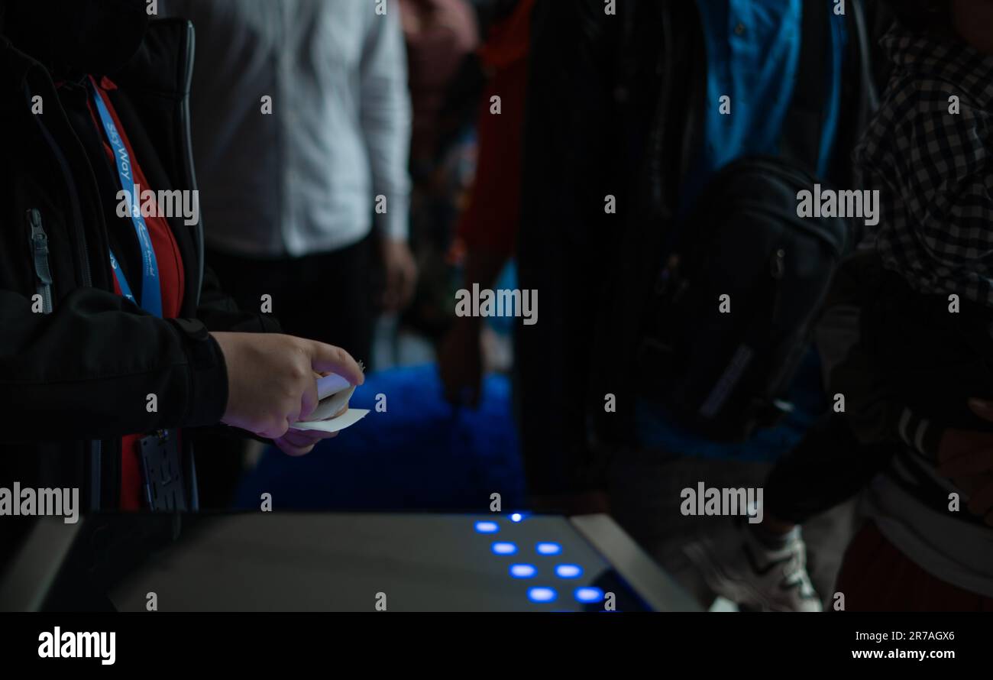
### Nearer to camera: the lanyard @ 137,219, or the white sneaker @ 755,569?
the lanyard

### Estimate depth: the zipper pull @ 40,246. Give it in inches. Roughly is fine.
about 62 in

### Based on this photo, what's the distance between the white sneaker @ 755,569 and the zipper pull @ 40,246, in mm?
about 1177 mm

